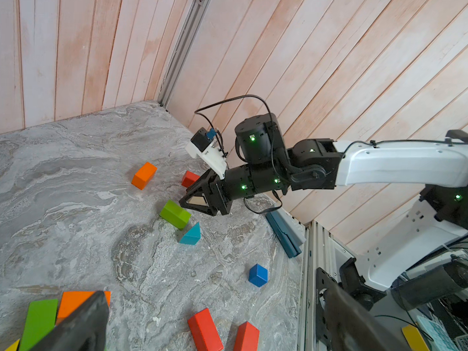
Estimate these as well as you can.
Input: How far to go forward till I'm level with the red brick at (201, 324)? Use centimetres.
Output: 14.7 cm
Input: I want to know the distance between the gripper fingertips and the green brick at (173, 212). Use centimetres.
Output: 38.3 cm
Input: The red brick at (201, 324) — how much sideways and how much up or down to line up? Use centimetres.
Output: left: 2.4 cm, then down: 27.3 cm
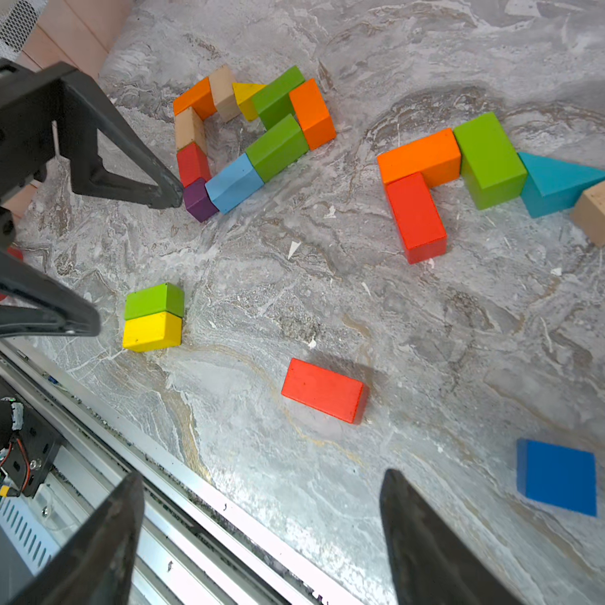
Input: How far to go forward till I'm level with the blue cube at (554, 469)? Use centimetres.
Output: 6.8 cm
Input: I want to know the distance between the gripper fingertips and the red block at (315, 387). Use centimetres.
Output: 17.1 cm
Input: The green brick at (493, 171) — how much sideways and how much up or down to line up? Use centimetres.
Output: right: 16.9 cm, then up: 5.5 cm
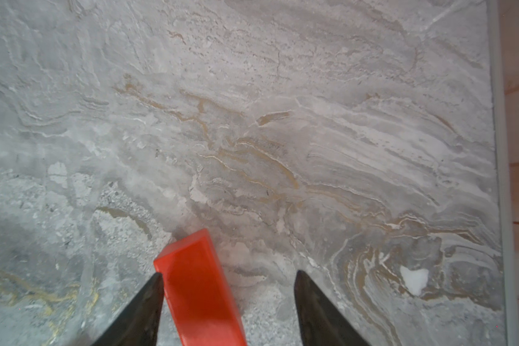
Input: How far to go forward till I'm level with the orange block? Use centimetres.
Output: 0.8 cm
Input: The orange block — how much sideways and how much up or down to line up? Use centimetres.
Output: left: 1.9 cm, then down: 1.6 cm
